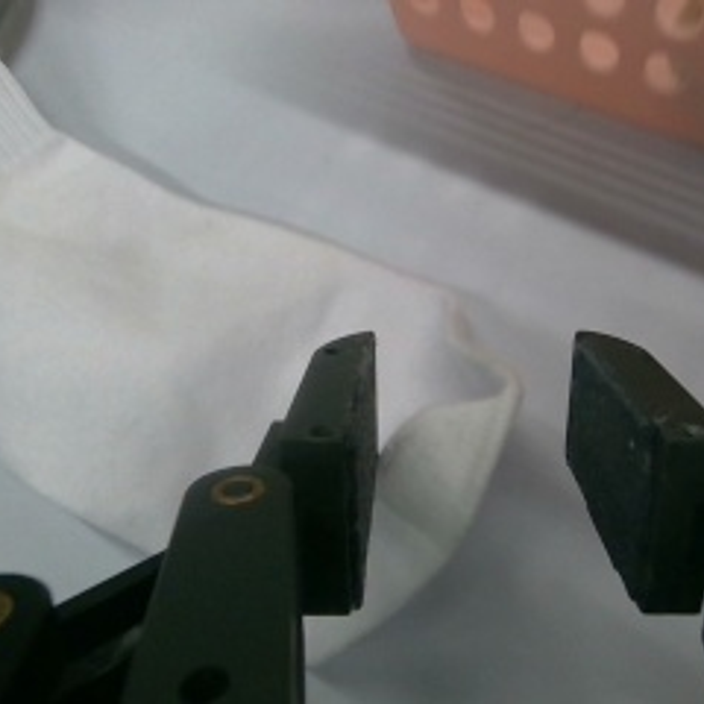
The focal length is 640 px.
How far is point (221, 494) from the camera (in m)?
0.067
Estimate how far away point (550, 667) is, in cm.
12.2
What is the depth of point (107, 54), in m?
0.194
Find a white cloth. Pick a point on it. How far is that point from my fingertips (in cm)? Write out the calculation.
Where the fingertips would meet: at (473, 399), depth ≈ 11.2 cm
White cloth: at (139, 309), depth ≈ 13.6 cm
Ahead = object depth − fingertip depth = 13.6 − 11.2 = 2.4 cm
Right of the fingertips ≈ -7.0 cm
Down from the fingertips ≈ -1.8 cm
Total distance = √(ahead² + right² + down²) = √(2.4² + (-7.0)² + (-1.8)²) = 7.6 cm
